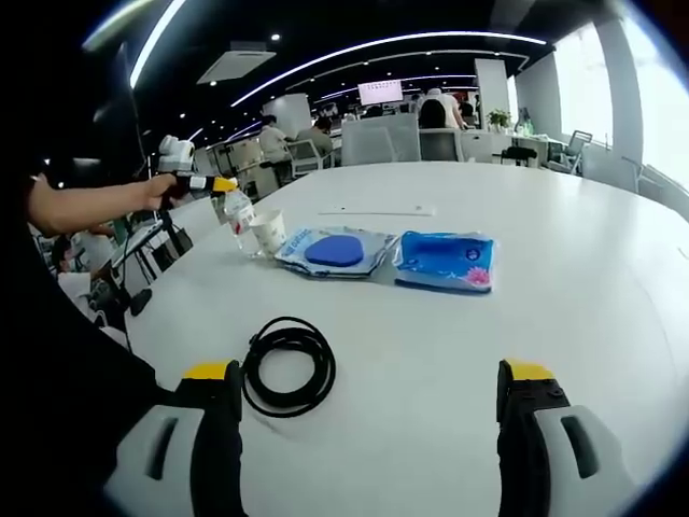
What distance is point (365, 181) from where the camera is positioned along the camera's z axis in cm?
81.3

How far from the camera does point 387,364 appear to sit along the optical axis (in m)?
0.23

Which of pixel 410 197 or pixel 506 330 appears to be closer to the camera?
pixel 506 330

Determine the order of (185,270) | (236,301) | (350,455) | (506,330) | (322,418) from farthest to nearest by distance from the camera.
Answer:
1. (185,270)
2. (236,301)
3. (506,330)
4. (322,418)
5. (350,455)

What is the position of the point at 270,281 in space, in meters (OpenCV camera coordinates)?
(-0.166, 0.033, 0.388)

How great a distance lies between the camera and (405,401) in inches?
7.35

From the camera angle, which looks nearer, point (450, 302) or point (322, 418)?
point (322, 418)

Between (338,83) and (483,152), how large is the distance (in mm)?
3886

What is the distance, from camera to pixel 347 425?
0.17 metres

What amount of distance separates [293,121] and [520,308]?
4.97m

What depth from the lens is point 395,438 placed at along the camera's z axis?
0.514ft

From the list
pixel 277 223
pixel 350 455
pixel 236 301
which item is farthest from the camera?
pixel 277 223

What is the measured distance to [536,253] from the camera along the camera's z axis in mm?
314

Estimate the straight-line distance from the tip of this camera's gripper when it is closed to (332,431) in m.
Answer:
0.12

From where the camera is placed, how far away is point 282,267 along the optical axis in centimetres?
42.0

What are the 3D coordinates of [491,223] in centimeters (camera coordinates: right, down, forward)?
(26.9, -8.3, 41.7)

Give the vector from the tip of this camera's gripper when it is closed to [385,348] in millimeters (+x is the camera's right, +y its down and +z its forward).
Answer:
(15, 40, 114)

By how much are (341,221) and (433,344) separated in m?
0.38

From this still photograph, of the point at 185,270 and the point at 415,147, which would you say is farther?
the point at 415,147

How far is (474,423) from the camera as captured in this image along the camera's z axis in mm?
150

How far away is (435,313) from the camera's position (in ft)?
0.88

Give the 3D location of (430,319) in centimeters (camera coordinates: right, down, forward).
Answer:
(8.2, 6.8, 26.3)

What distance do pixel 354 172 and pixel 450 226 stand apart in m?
0.67

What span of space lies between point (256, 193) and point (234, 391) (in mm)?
4241

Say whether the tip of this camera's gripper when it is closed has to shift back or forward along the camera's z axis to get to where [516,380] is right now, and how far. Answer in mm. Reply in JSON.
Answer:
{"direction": "back", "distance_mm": 58}

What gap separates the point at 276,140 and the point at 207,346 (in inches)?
128.57

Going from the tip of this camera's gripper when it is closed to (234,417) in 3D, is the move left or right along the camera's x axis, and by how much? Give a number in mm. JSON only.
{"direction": "left", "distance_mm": 61}
